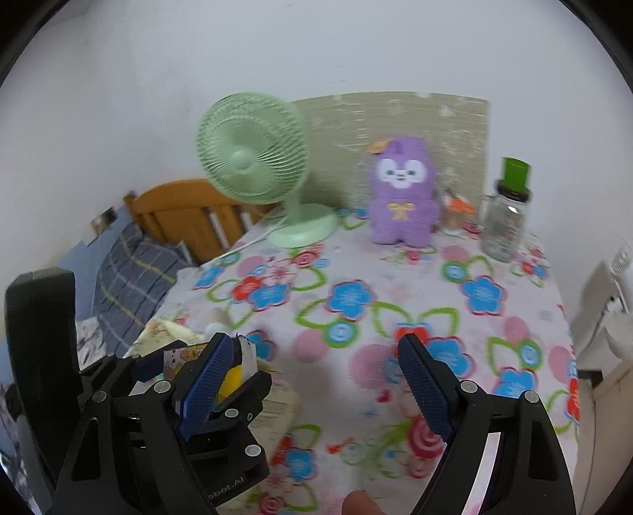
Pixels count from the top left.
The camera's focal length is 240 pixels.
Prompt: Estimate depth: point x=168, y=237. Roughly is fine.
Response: ~40 inches

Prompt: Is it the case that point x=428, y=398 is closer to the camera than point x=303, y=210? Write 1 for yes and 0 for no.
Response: 1

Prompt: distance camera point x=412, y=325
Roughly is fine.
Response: ~12 inches

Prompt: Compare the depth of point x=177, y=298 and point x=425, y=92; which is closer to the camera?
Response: point x=425, y=92

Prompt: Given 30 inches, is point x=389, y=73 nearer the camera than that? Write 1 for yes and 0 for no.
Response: 1

